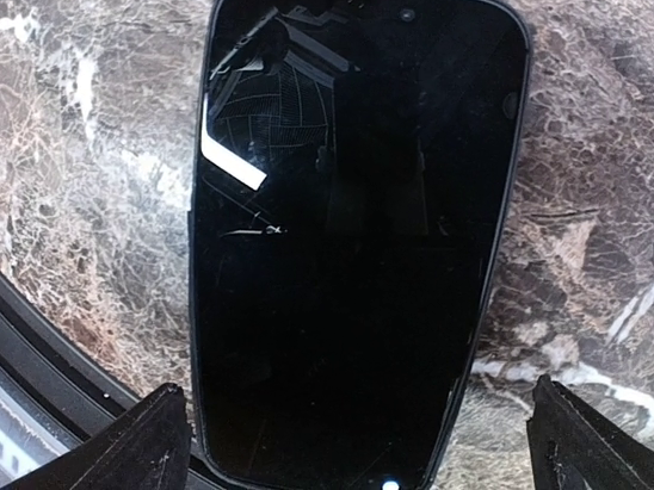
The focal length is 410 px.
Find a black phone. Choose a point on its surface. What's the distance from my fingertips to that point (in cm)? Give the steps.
Where the fingertips would meet: at (360, 412), depth ≈ 9.4 cm
Black phone: at (363, 97), depth ≈ 9.6 cm
Ahead = object depth − fingertip depth = 9.6 − 9.4 = 0.2 cm
Right of the fingertips ≈ 0.1 cm
Down from the fingertips ≈ -7.8 cm
Straight-line distance = √(ahead² + right² + down²) = √(0.2² + 0.1² + (-7.8)²) = 7.8 cm
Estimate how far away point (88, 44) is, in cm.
10.2
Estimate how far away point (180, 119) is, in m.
0.104
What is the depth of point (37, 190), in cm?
10.9
